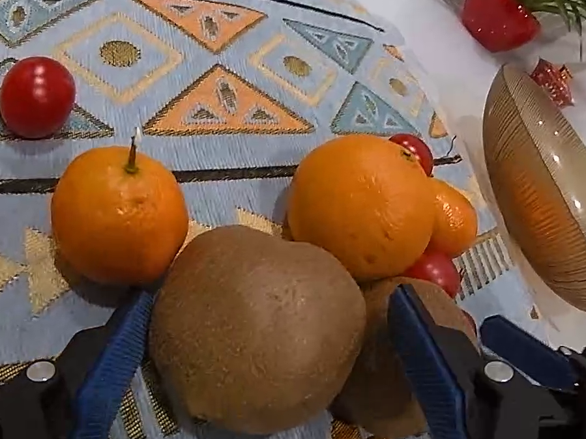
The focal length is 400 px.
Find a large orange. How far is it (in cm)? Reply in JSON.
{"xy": [360, 191], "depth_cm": 13.2}
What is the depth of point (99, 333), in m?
0.085
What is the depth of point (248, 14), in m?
0.223
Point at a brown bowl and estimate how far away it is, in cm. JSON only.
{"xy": [563, 217], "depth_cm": 20.7}
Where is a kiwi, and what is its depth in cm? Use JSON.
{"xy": [255, 329], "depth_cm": 8.9}
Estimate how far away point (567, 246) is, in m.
0.210
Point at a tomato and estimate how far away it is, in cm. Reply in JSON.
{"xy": [38, 91], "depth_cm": 11.3}
